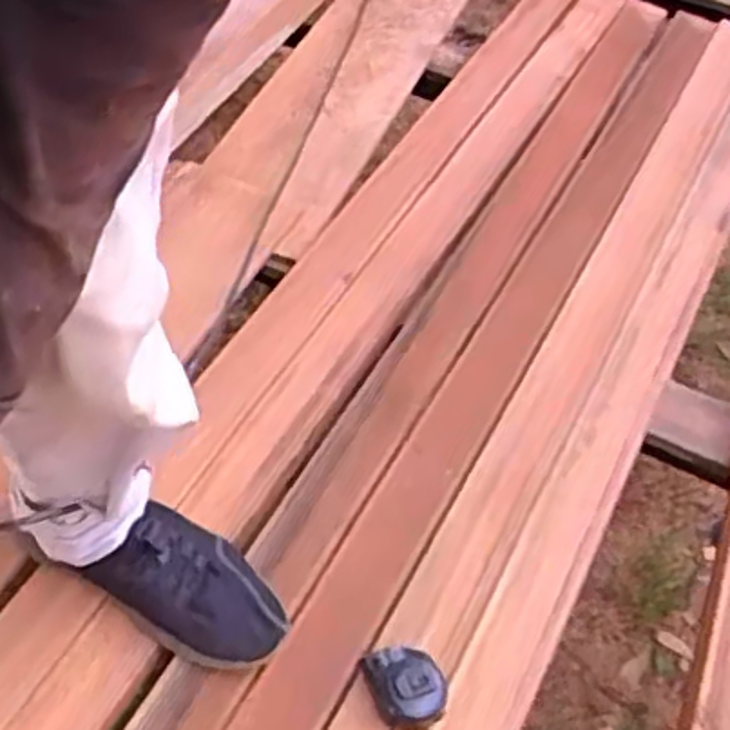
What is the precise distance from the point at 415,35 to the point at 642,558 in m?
1.16

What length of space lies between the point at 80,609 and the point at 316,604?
0.22 metres

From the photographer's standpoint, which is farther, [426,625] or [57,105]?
[426,625]

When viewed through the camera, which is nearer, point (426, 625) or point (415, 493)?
point (426, 625)

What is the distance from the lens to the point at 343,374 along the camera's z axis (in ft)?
3.84

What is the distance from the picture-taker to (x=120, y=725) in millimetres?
861

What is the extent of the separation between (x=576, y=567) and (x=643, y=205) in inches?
23.66

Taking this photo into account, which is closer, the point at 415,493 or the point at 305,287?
the point at 415,493

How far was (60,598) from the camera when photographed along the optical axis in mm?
915

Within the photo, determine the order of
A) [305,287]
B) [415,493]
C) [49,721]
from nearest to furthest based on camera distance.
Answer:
[49,721] → [415,493] → [305,287]

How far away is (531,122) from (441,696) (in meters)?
0.95

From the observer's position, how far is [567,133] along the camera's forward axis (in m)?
1.58

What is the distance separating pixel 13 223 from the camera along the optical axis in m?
0.40

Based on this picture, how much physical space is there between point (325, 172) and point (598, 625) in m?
1.13

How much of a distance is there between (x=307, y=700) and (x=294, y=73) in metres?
1.02

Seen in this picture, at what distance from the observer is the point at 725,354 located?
8.324ft

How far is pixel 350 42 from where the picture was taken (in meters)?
1.60

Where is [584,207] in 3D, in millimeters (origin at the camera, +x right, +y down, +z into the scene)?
(308, -226, 1460)

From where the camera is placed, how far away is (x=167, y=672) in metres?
0.89

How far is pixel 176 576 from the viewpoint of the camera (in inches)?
34.94

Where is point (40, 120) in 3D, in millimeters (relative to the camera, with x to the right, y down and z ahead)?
(-125, -94, 378)

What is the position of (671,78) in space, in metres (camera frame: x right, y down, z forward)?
(0.488, -0.461, 1.649)

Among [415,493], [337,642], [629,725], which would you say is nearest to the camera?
[337,642]
